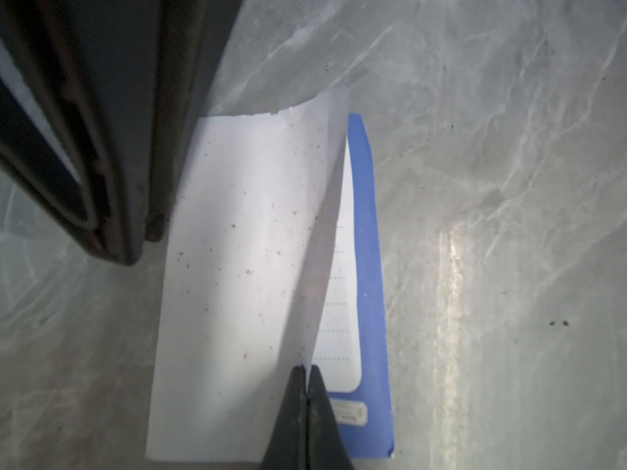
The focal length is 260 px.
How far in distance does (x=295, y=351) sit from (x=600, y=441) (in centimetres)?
10.8

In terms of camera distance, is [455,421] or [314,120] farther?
[314,120]

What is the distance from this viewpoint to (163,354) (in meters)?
0.10

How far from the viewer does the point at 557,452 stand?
0.307 feet

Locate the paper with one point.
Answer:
[240, 284]

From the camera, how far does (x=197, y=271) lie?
0.11 meters

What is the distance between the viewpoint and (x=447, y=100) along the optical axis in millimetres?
119

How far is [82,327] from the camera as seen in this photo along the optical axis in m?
0.10

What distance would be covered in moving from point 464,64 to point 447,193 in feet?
0.20

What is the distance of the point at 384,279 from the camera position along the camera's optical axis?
105mm

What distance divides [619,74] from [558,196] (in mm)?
64

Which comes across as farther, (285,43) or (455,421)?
(285,43)

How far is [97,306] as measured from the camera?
106 mm

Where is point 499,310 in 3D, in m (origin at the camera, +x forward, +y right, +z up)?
(0.102, 0.071, -0.027)

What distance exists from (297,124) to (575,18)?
5.48 inches

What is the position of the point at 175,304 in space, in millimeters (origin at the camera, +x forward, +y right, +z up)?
(105, -56, -26)

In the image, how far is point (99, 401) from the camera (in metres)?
0.10
